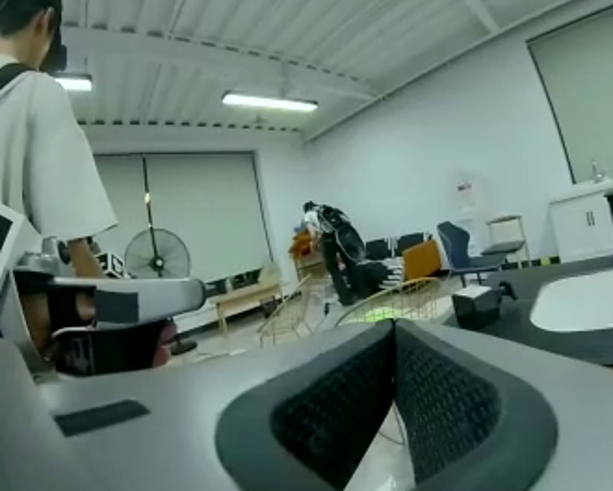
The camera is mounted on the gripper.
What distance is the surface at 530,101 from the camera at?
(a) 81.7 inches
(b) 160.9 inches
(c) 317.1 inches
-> a
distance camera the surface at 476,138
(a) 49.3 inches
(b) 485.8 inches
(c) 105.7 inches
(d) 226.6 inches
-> c
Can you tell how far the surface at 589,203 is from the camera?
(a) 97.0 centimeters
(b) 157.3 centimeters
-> b
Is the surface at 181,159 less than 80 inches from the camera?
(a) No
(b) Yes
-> a
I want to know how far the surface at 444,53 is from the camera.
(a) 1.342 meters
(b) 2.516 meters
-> b
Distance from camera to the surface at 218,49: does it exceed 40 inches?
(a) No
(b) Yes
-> b
